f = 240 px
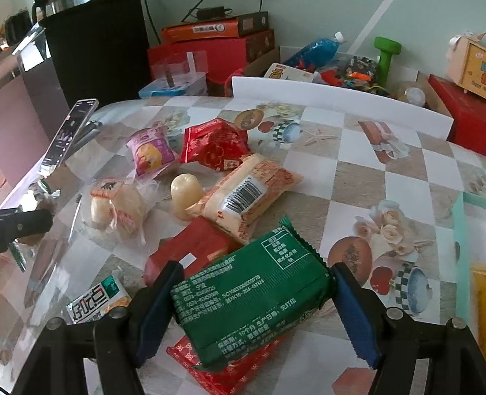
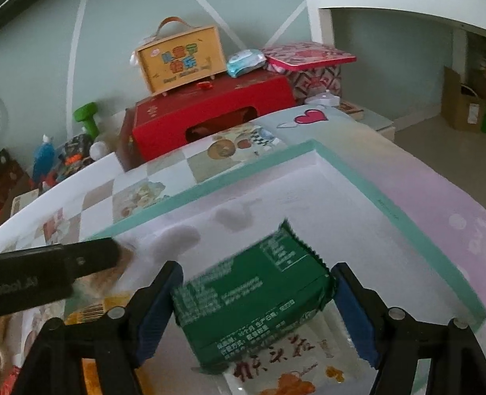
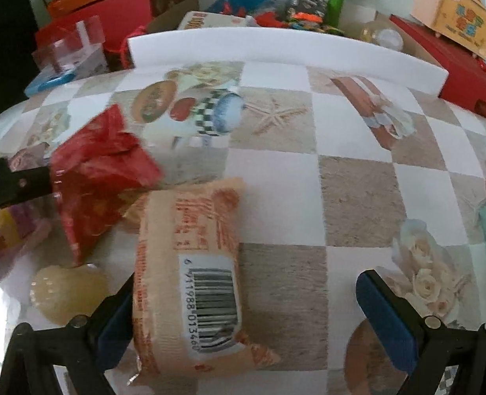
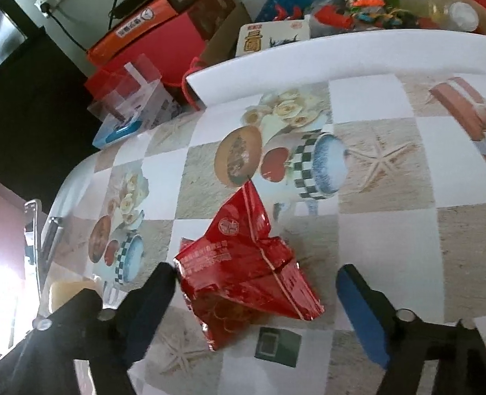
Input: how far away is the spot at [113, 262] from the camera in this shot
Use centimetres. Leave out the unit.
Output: 19.9
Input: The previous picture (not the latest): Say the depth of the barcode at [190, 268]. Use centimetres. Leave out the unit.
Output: 8.4
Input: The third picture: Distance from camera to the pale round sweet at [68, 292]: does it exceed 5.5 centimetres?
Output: Yes
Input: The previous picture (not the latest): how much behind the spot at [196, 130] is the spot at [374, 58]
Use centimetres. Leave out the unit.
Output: 4.2
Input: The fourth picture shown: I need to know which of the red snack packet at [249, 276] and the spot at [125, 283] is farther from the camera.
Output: spot at [125, 283]
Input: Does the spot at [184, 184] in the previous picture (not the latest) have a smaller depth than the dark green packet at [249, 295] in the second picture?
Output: No
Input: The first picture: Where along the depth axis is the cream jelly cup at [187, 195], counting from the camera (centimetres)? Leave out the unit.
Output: 21.4
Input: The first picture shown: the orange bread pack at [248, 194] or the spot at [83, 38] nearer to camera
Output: orange bread pack at [248, 194]
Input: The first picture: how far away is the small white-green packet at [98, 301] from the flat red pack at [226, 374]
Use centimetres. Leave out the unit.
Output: 10.8
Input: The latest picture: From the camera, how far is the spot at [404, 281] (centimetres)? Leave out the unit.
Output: 10.0
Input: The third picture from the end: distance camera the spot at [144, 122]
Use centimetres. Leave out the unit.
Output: 41.9
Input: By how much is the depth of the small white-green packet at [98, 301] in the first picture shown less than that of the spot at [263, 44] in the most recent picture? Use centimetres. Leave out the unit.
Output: 12.5
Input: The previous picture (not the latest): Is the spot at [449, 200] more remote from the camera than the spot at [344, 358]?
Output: Yes
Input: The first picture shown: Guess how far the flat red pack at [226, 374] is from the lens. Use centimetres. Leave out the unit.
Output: 12.4
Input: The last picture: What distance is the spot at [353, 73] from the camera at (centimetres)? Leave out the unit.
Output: 18.4
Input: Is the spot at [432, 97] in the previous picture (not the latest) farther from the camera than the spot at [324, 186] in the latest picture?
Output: Yes
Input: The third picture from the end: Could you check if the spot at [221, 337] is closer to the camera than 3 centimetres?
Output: No
